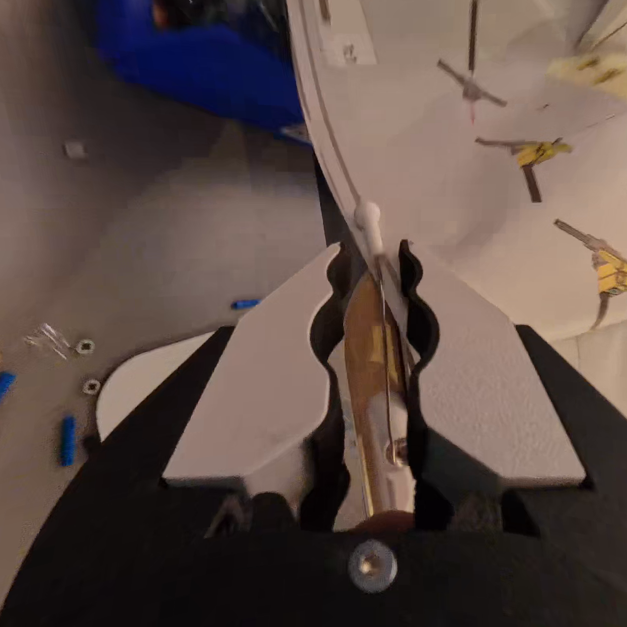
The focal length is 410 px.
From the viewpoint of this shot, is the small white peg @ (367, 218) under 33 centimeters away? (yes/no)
Yes.

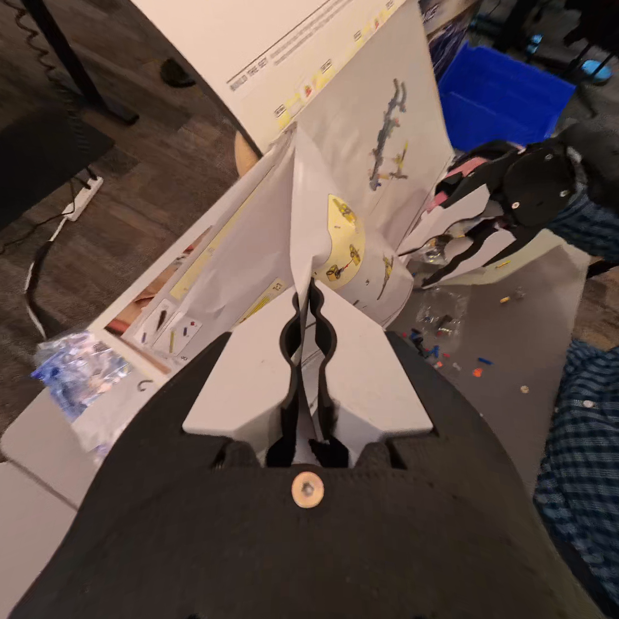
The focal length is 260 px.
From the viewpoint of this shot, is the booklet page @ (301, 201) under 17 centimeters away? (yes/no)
Yes.

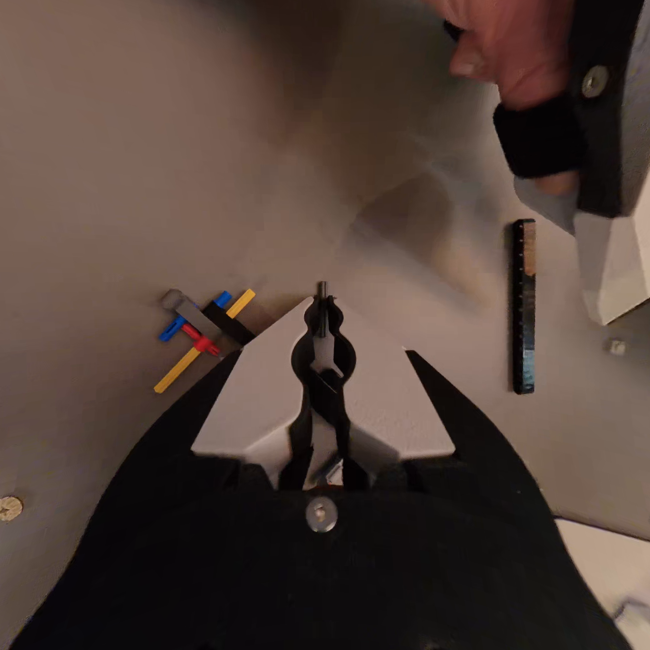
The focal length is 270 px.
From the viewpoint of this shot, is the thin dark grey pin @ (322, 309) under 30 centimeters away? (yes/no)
Yes.

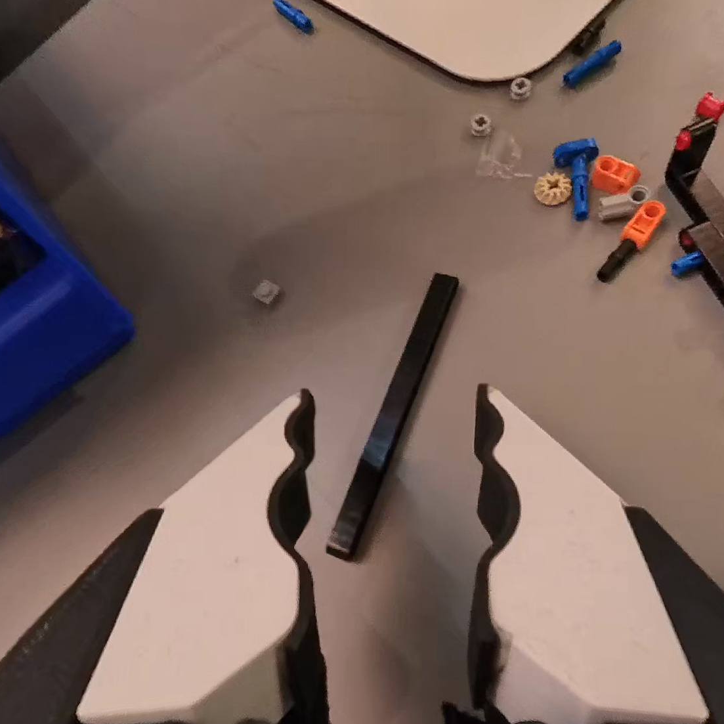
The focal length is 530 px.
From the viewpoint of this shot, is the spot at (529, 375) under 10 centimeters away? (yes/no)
No.

